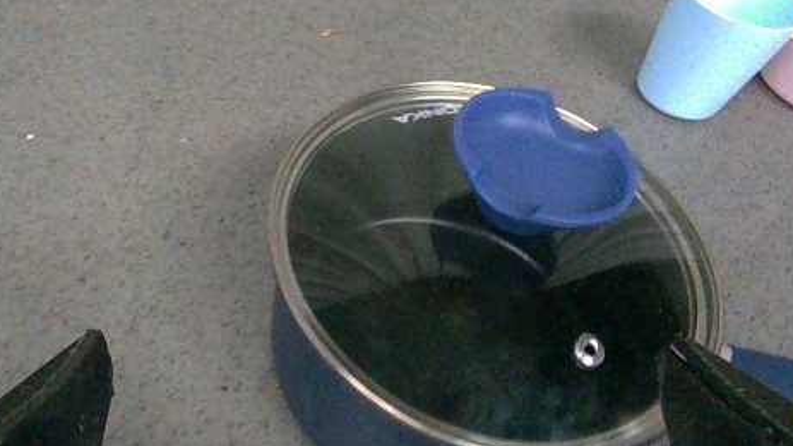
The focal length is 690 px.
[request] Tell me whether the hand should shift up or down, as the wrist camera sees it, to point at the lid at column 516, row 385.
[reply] In the picture, down.
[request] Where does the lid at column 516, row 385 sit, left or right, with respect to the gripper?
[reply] Right for the lid at column 516, row 385.
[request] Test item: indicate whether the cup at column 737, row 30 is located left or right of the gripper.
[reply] The answer is right.
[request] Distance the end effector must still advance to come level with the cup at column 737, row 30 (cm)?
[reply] The cup at column 737, row 30 is 32.0 cm ahead.
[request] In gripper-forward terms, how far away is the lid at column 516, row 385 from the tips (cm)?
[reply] 8.6 cm along the approach axis.
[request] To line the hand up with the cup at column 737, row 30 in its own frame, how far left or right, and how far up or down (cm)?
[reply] Move 23.9 cm right and 3.5 cm down.
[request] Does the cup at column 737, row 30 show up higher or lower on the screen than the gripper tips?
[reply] In the photo, the cup at column 737, row 30 appears higher than the gripper tips.
